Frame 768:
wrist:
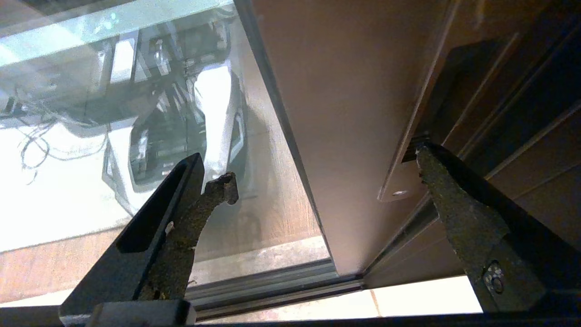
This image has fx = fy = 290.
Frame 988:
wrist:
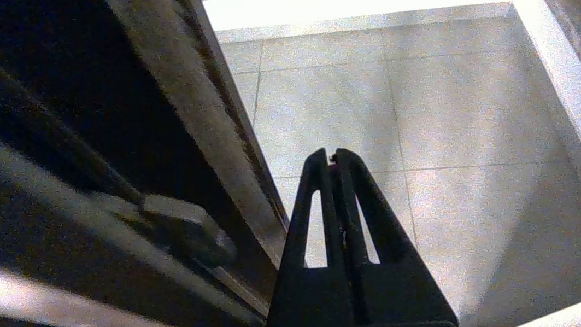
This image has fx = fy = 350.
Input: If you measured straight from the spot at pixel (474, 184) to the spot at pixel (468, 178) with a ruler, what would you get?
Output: They're about 2.7 centimetres apart.
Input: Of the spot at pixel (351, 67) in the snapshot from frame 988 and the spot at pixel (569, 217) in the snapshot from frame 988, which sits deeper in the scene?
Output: The spot at pixel (351, 67) in the snapshot from frame 988, I'd say.
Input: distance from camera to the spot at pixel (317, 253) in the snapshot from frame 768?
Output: Approximately 101.4 centimetres.
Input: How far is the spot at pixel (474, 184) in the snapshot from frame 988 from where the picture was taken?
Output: 112.6 centimetres, roughly.
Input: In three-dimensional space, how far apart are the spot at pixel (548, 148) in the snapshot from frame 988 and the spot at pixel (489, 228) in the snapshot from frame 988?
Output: Roughly 36.5 centimetres.
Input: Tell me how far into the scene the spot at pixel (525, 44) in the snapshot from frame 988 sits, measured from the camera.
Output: About 135.2 centimetres from the camera.
